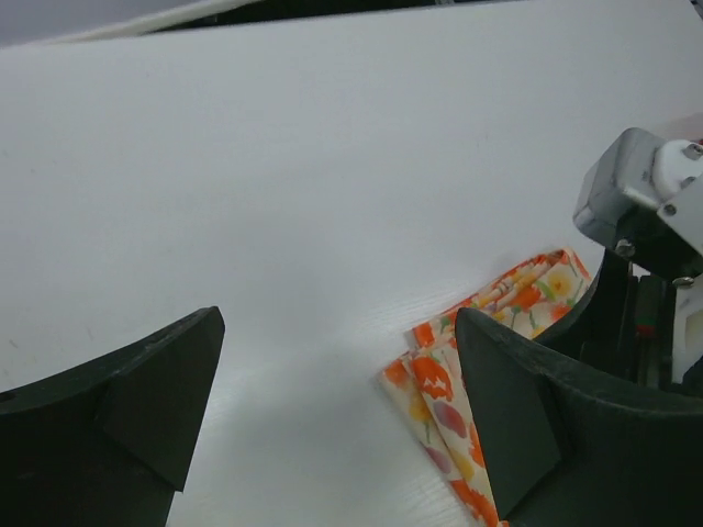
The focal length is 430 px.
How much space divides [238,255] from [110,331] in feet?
0.406

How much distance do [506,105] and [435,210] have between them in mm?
178

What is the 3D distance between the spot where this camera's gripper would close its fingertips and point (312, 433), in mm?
249

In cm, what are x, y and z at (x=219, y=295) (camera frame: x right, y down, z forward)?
(-12.1, 2.3, 38.3)

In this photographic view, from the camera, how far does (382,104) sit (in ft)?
1.580

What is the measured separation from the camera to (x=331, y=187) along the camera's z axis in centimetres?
43.8

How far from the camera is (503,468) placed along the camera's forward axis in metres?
0.106

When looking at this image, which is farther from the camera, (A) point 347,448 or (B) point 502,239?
(B) point 502,239

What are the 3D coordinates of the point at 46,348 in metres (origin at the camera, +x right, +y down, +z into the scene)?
(-0.248, 0.064, 0.342)

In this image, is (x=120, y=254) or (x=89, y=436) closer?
(x=89, y=436)

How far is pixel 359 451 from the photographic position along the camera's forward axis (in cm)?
36.7

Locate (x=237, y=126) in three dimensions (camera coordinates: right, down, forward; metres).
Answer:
(-0.119, -0.146, 0.436)

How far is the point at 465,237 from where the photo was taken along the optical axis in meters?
0.452

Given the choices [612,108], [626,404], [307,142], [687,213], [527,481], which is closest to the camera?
[626,404]

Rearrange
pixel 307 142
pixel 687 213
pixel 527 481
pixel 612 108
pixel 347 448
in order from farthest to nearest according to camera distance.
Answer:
1. pixel 612 108
2. pixel 307 142
3. pixel 347 448
4. pixel 687 213
5. pixel 527 481

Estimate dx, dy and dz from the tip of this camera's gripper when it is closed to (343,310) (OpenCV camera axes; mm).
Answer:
(-5, 22, 253)

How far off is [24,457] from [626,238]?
0.518 ft

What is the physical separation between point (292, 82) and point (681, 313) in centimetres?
42.4

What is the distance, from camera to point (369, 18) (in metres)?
0.516

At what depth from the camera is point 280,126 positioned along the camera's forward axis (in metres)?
0.446

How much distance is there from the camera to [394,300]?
1.364ft

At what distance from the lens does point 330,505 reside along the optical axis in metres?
0.350

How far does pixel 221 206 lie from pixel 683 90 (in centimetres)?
63.5

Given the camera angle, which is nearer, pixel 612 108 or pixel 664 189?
pixel 664 189

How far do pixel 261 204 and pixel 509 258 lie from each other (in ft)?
0.857

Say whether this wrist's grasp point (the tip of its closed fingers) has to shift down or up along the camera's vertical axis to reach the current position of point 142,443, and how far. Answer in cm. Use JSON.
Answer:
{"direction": "down", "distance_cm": 2.3}

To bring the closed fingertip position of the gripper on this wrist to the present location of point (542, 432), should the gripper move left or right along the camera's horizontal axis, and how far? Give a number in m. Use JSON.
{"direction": "right", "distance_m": 0.043}
